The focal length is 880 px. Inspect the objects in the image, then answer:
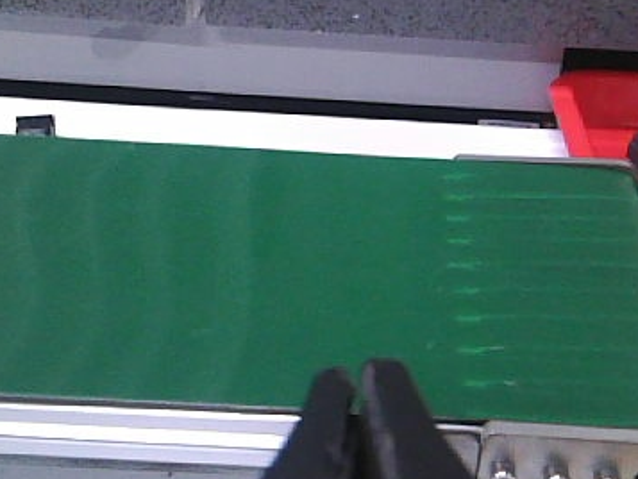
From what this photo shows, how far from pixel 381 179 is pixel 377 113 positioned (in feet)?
0.705

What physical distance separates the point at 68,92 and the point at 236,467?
1.238 feet

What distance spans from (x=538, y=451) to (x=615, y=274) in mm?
88

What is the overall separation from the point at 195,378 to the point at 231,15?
30.6cm

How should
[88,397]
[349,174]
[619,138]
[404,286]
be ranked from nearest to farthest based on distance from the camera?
[88,397] < [404,286] < [349,174] < [619,138]

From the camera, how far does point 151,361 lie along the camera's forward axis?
26.4cm

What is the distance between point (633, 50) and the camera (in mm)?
498

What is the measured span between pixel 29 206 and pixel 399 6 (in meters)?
0.256

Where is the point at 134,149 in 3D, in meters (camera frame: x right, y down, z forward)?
(-0.076, -0.038, 0.368)

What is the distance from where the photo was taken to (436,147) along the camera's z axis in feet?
1.704

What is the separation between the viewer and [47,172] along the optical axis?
351 mm

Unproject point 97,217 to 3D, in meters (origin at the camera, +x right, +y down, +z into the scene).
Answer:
(-0.081, -0.008, 0.327)

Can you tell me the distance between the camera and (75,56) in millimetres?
553

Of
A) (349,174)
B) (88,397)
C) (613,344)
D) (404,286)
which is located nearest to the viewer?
(88,397)

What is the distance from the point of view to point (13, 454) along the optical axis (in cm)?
26.0

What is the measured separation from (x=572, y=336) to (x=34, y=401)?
0.526ft

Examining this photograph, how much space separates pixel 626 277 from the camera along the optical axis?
0.301 meters

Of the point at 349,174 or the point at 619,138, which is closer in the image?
the point at 349,174

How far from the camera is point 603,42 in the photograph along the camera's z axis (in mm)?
497

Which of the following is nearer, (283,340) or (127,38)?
(283,340)

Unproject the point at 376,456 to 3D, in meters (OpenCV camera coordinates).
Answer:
(0.006, 0.022, 0.090)

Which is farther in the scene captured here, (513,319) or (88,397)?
(513,319)

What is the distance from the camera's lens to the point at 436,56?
527 millimetres
